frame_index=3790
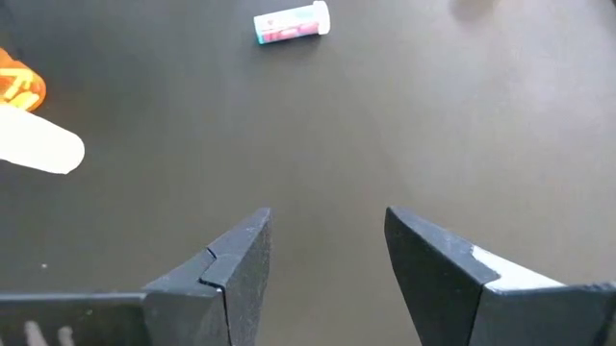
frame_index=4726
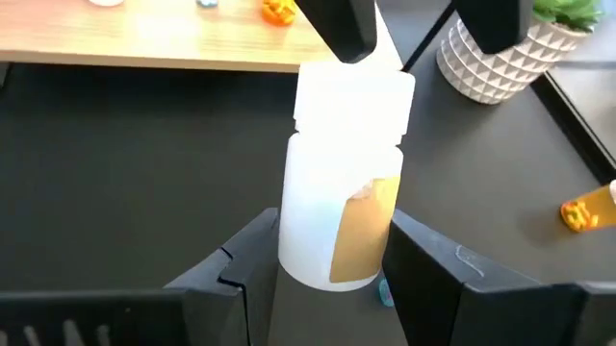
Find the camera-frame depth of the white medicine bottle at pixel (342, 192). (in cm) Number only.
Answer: 7.9
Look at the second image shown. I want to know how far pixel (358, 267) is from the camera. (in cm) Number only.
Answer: 8.7
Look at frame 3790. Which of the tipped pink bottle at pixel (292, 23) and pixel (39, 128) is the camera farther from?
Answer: tipped pink bottle at pixel (292, 23)
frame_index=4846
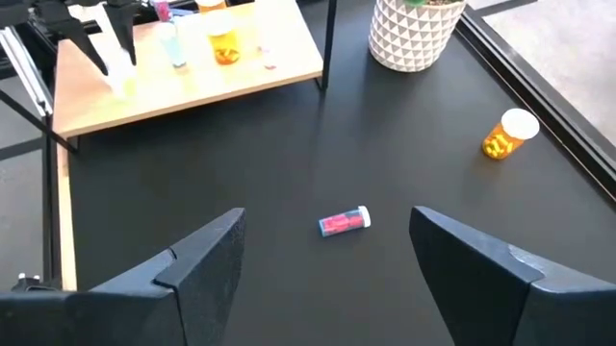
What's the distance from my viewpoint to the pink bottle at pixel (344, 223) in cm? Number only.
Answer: 39.7
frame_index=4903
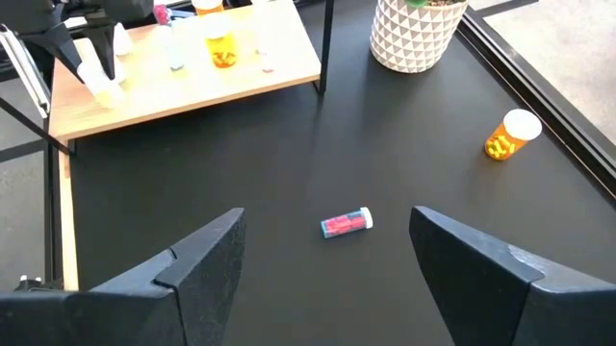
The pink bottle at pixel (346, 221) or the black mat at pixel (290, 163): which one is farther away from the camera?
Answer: black mat
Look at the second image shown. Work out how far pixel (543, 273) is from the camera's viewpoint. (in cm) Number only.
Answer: 33.4
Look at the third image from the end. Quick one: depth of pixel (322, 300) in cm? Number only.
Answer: 26.3
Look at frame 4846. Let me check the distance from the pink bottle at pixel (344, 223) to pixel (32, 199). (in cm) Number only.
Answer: 43.3
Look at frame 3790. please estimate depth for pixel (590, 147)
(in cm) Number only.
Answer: 29.9
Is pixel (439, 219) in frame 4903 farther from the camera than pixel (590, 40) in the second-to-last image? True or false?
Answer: False
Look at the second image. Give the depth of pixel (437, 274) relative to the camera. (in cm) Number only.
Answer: 6.7
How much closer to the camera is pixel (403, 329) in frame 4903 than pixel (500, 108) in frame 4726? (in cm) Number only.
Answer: 9.6
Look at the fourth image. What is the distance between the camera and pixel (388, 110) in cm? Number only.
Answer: 50.3
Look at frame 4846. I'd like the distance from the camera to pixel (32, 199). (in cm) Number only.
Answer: 43.3
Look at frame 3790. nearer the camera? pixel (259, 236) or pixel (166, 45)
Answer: pixel (259, 236)
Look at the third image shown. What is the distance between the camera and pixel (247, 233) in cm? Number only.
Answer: 40.9
